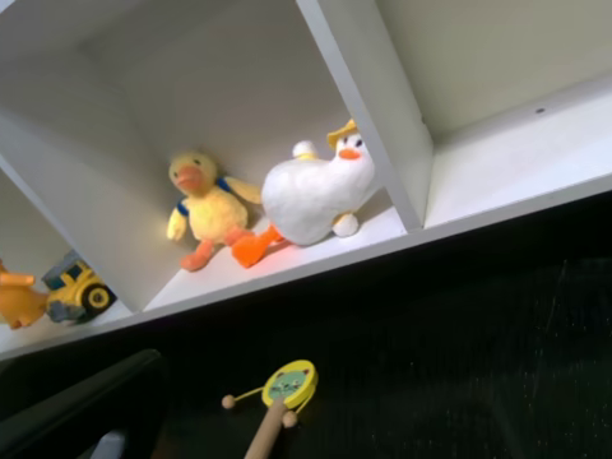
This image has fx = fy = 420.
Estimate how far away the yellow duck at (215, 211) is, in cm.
49.5
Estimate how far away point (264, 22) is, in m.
0.415
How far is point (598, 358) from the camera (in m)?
0.263
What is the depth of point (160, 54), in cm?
45.0
